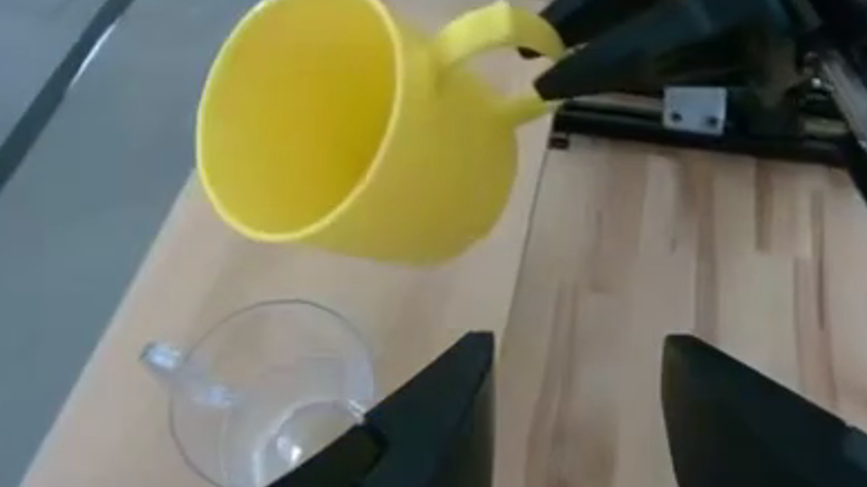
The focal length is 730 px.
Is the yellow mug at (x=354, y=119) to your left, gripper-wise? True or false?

true

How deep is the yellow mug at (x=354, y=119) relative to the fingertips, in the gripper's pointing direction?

0.165 meters

